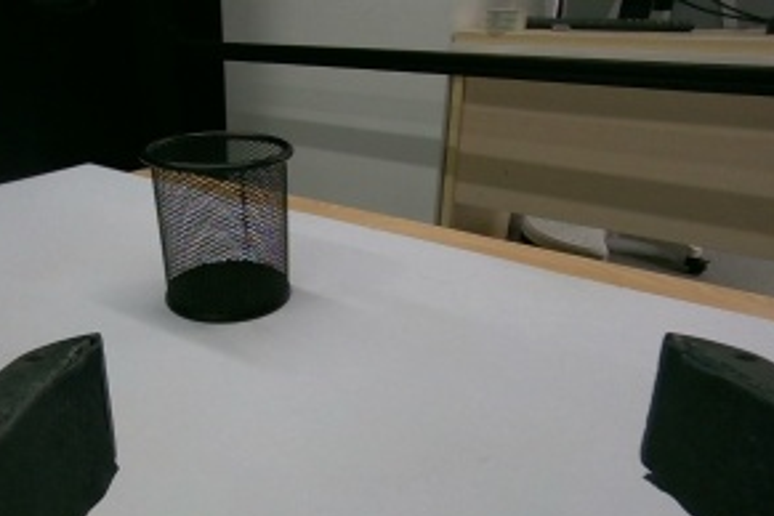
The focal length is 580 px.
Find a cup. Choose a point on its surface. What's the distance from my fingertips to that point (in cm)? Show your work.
Where the fingertips would meet: pixel (371, 352), depth ≈ 11.2 cm
Cup: pixel (219, 171), depth ≈ 31.0 cm
Forward = object depth - fingertip depth = 31.0 - 11.2 = 19.8 cm
Right of the fingertips ≈ -6.6 cm
Down from the fingertips ≈ -8.5 cm
Distance = √(forward² + right² + down²) = √(19.8² + (-6.6)² + (-8.5)²) = 22.5 cm
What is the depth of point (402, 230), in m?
0.555
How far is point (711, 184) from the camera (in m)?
1.226
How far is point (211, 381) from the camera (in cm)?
30.0
